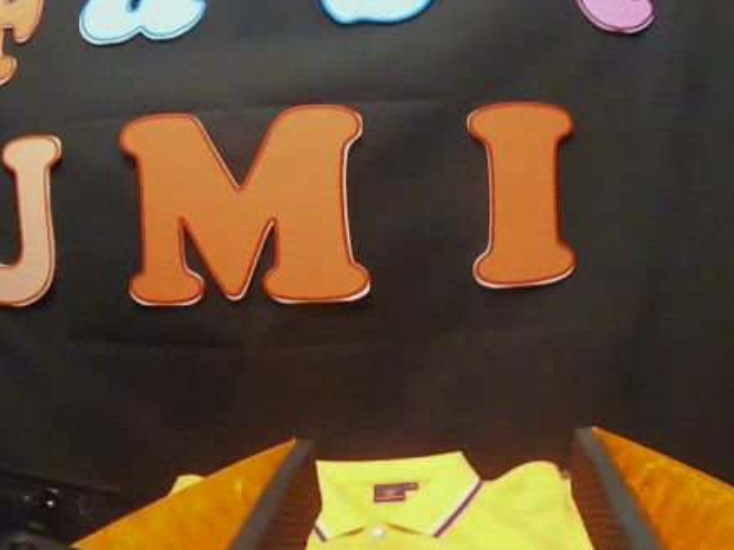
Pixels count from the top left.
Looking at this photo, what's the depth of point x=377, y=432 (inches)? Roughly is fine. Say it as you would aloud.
Thirty-four inches.
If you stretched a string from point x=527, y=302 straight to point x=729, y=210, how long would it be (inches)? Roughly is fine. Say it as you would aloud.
Eighteen inches.
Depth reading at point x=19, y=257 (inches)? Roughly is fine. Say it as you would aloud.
Thirty-three inches.
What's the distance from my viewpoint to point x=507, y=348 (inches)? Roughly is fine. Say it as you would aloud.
Thirty-four inches.
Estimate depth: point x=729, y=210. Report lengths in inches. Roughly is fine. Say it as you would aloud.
Thirty-four inches.
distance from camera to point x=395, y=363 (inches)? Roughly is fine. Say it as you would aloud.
Thirty-three inches.
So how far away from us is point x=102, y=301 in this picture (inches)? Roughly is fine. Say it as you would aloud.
Thirty-three inches.
